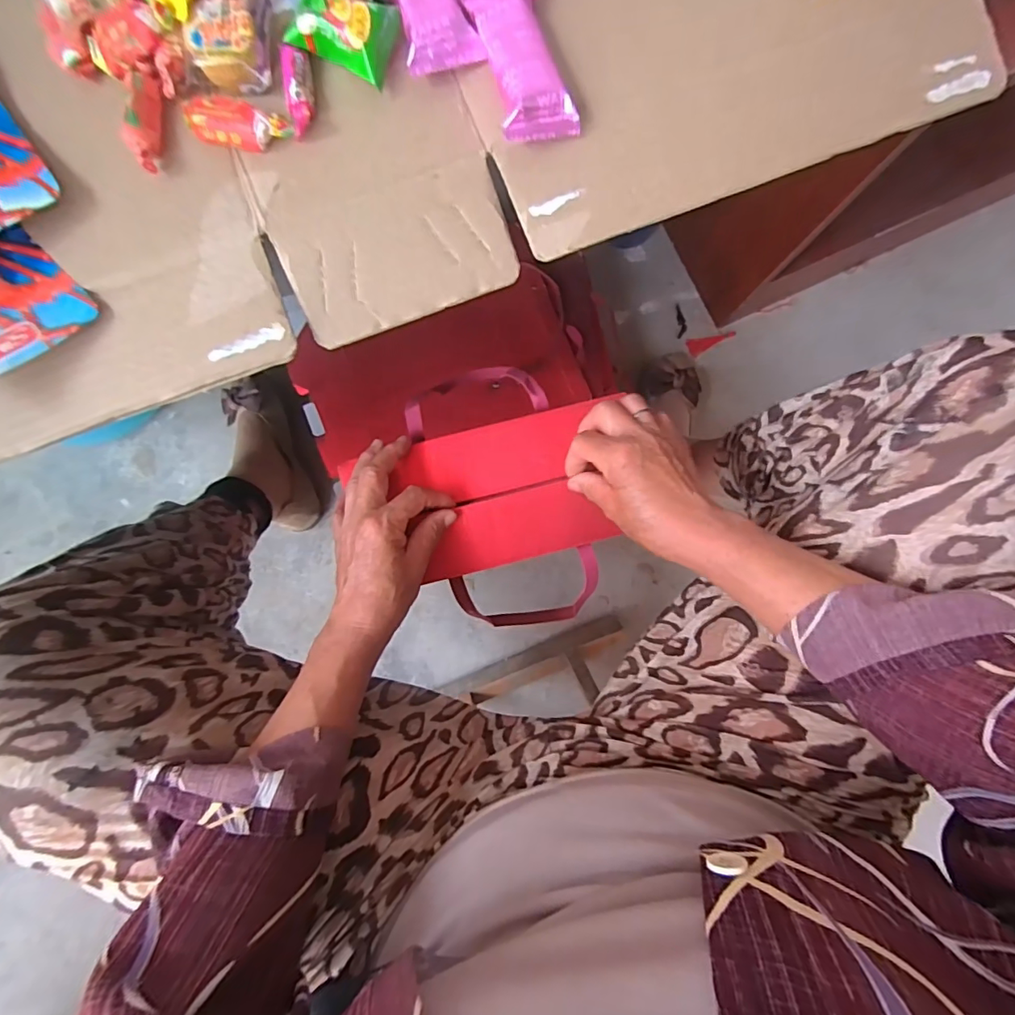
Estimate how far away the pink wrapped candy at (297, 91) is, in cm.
29.6
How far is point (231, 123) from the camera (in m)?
0.286
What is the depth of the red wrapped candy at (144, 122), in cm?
29.0
